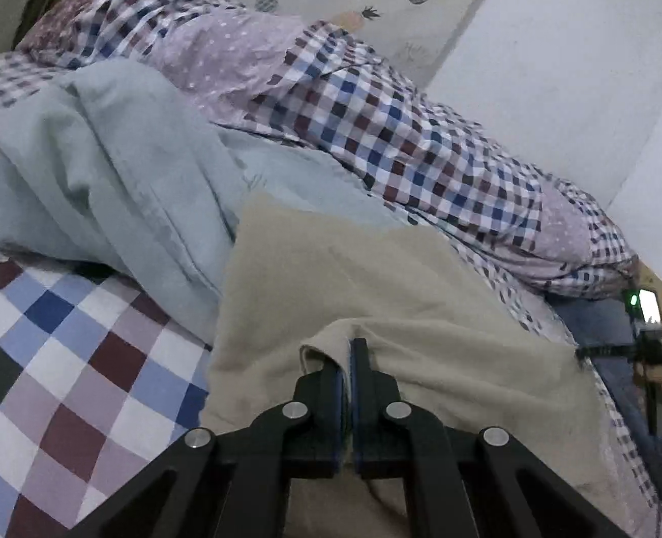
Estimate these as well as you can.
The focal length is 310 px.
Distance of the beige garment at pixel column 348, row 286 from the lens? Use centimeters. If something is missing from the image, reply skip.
About 16.3 centimeters.

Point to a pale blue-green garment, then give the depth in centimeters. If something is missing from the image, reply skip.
column 119, row 180, 15.0 centimeters

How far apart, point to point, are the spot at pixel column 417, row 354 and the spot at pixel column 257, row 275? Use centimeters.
About 8.6 centimeters.

